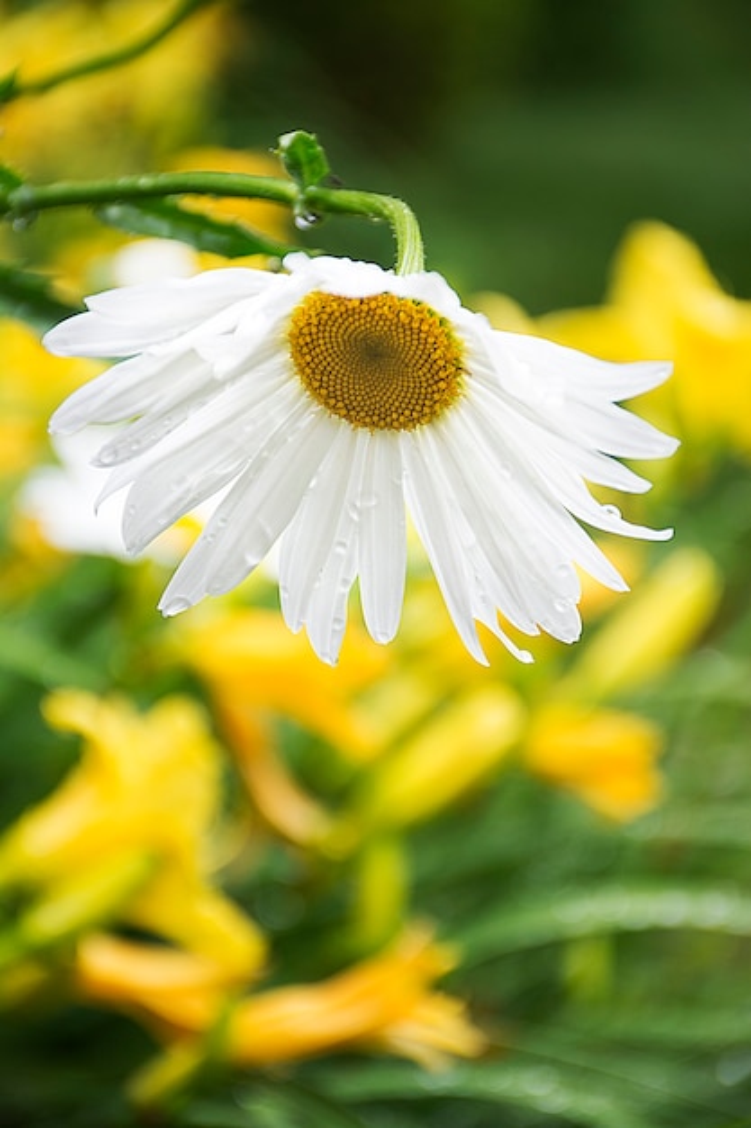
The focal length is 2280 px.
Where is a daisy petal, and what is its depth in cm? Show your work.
Pixel: (253, 512)
Edge pixels: (168, 615), (323, 417)
Size in pixels = √((323 − 168)² + (615 − 417)²) = 251 px
Real size ≈ 3.3 cm
Depth = focal length × real size ÷ size in pixels = 2280 × 3.3 ÷ 251 = 30.0 cm
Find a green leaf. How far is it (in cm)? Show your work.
Pixel: (190, 227)
Edge pixels: (98, 208), (294, 249)
Size in pixels = √((294 − 98)² + (249 − 208)²) = 200 px
Real size ≈ 2.8 cm
Depth = focal length × real size ÷ size in pixels = 2280 × 2.8 ÷ 200 = 31.9 cm
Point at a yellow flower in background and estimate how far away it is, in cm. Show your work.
Pixel: (294, 1011)
Edge pixels: (81, 990), (470, 1022)
Size in pixels = √((470 − 81)² + (1022 − 990)²) = 390 px
Real size ≈ 7.9 cm
Depth = focal length × real size ÷ size in pixels = 2280 × 7.9 ÷ 390 = 46.2 cm
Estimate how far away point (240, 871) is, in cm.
60.3
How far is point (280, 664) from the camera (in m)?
0.487
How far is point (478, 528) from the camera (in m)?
0.300
